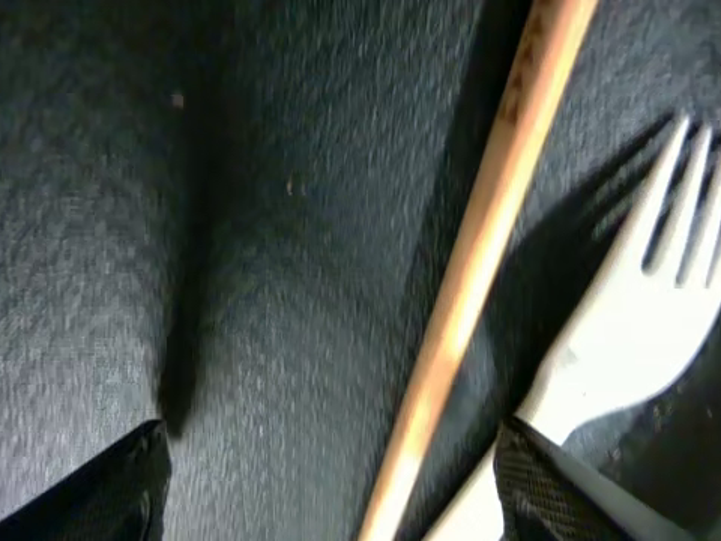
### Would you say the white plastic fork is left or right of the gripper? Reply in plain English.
Looks like right.

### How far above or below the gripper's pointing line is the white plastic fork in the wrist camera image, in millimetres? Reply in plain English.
Looks like 22 millimetres up.

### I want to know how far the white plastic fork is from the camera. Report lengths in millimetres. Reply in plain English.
86 millimetres from the camera.

